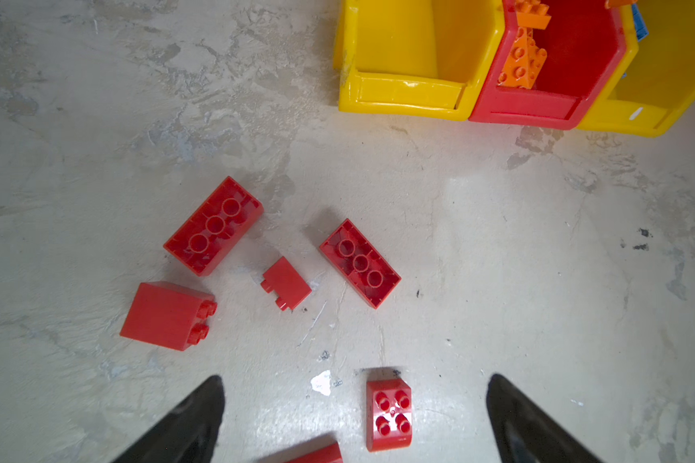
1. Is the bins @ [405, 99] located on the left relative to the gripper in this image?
No.
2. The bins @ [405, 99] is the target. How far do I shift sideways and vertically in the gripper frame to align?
1.8 in to the right; 3.1 in up.
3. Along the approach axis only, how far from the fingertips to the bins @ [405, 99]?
7.3 in.
